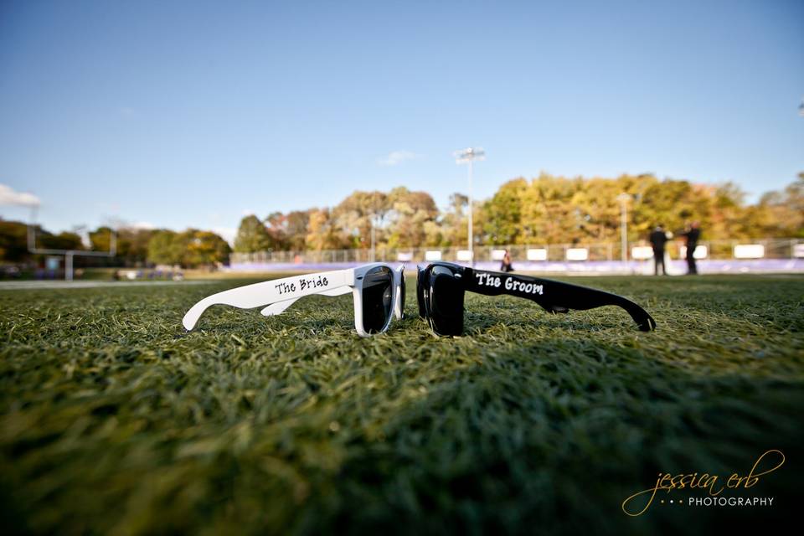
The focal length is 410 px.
Q1. Roughly how long would you say the sunglasses temple arm at pixel (x=559, y=296) is?
A1. About 12.7 centimeters

Q2. Tell me how wide the sunglasses temple arm at pixel (x=559, y=296) is.
A2. About 1.9 centimeters

Q3. Sanity check: how long is the white sunglasses at pixel (x=337, y=282) really?
A3. About 15.6 centimeters

Q4. depth from camera for the white sunglasses at pixel (x=337, y=282)
A4. About 29.6 centimeters

Q5. Give me a length estimate for the black sunglasses at pixel (x=543, y=292).
A5. About 16.5 centimeters

